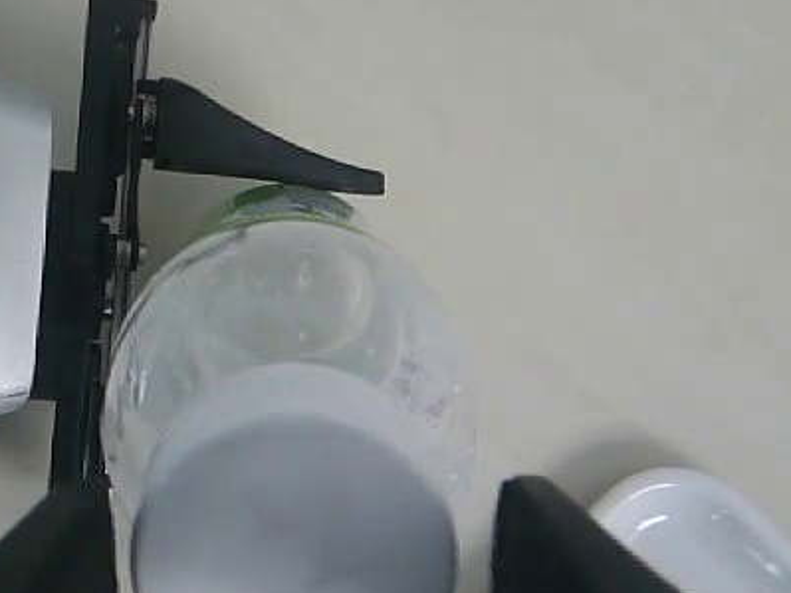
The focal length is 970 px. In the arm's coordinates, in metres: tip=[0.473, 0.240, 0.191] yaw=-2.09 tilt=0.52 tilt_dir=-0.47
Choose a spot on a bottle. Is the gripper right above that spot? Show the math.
Bottle: at (288, 421)
Going straight down, the gripper lands at: (309, 554)
Gap right in the image ≈ -0.002 m
Gap up in the image ≈ 0.016 m
Image right, in the arm's axes = (cos(yaw), sin(yaw)) = (cos(-2.09), sin(-2.09)) = (-0.496, -0.868)
Image up, in the arm's axes = (-sin(yaw), cos(yaw)) = (0.868, -0.496)
Move = gap right × image right + gap up × image up = -0.002 × (-0.496, -0.868) + 0.016 × (0.868, -0.496) = (0.015, -0.006) m
Target = tip + move = (0.473, 0.240) + (0.015, -0.006) = (0.488, 0.234) m
Distance to move = √(0.015² + (-0.006)²) = 0.016 m
Lined up (within 0.02 m)? 0.016 < 0.02, so yes
